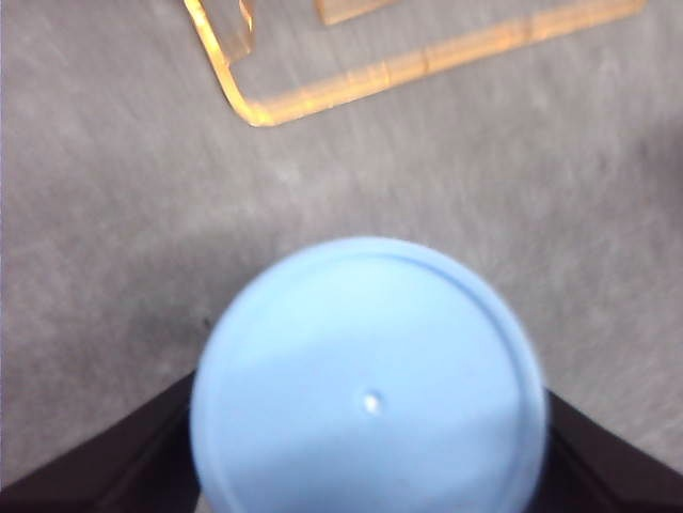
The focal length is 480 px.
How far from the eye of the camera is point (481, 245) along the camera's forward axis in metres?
0.211

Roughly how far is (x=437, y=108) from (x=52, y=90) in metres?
0.166

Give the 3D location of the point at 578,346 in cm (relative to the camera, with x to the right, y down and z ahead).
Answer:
(9.4, 3.8, 20.4)

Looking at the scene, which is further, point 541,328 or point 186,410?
point 541,328

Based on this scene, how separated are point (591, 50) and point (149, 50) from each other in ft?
0.707

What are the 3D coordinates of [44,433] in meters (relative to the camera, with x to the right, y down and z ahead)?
(-0.106, 0.061, 0.166)

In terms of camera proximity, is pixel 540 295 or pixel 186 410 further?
pixel 540 295

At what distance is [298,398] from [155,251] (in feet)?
0.435

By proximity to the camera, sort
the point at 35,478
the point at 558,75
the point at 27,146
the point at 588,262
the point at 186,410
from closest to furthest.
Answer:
the point at 35,478 → the point at 186,410 → the point at 27,146 → the point at 588,262 → the point at 558,75

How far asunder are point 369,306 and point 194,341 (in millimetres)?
119

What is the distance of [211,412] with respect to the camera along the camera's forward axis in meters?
0.077

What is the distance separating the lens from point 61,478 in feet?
0.243

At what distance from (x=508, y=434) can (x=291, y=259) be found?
0.153 feet

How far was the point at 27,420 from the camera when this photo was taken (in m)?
0.167

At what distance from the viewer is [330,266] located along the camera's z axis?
0.085 meters

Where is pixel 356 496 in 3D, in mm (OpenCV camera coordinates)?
(0, 37, 76)

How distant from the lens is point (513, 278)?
0.209 metres

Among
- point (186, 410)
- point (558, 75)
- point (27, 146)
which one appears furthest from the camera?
point (558, 75)

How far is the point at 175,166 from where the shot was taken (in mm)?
201

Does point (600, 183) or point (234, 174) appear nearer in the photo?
point (234, 174)

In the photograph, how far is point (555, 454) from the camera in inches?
3.43

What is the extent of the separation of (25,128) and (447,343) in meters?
0.198

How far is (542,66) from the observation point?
0.798 ft
